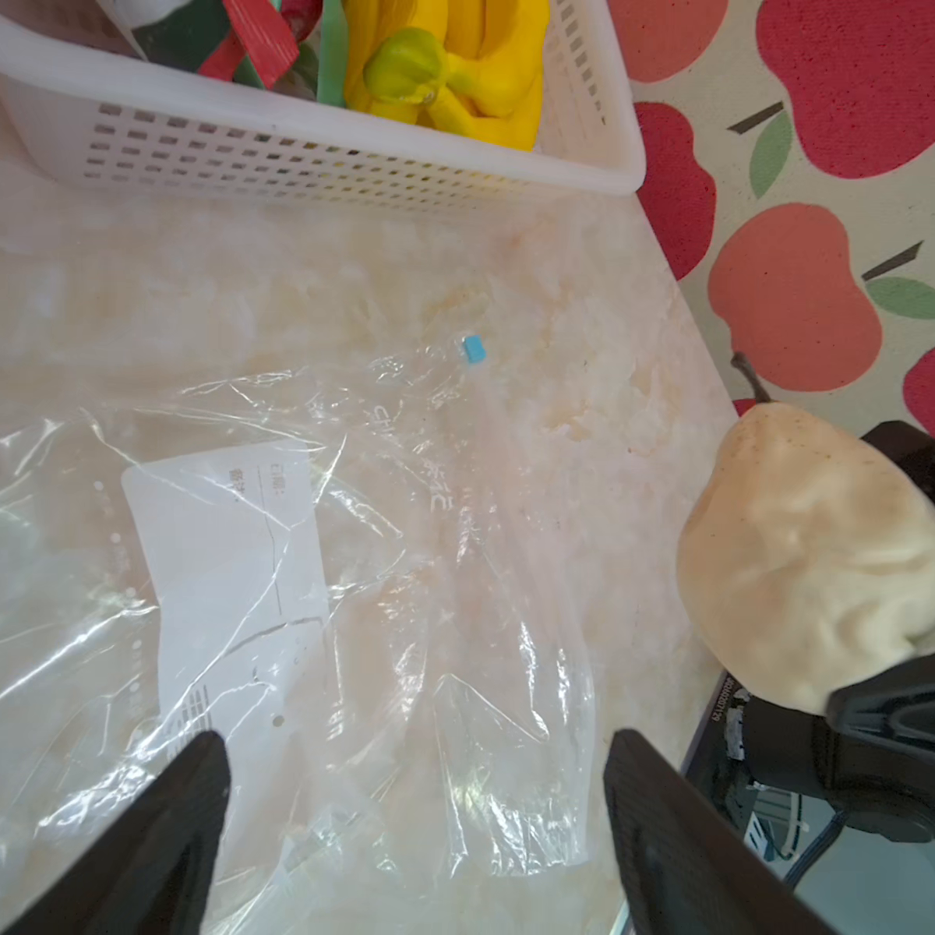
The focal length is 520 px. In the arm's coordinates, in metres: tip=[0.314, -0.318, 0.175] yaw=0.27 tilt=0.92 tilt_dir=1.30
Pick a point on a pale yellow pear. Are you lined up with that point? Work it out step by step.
Pale yellow pear: pixel (808, 550)
Spot straight below the gripper: (209, 678)
Gap right in the picture ≈ 0.108 m
Gap up in the picture ≈ 0.039 m
Picture right, in the arm's axes = (cos(yaw), sin(yaw)) = (cos(0.27), sin(0.27)) = (0.964, 0.267)
Picture up, in the arm's axes = (-sin(yaw), cos(yaw)) = (-0.267, 0.964)
Move = gap right × picture right + gap up × picture up = 0.108 × (0.964, 0.267) + 0.039 × (-0.267, 0.964) = (0.094, 0.066) m
New position = tip + move = (0.314, -0.318) + (0.094, 0.066) = (0.408, -0.252) m
Length of the move = √(0.094² + 0.066²) = 0.115 m
Lined up (within 0.02 m)? 0.115 ≥ 0.02, so no
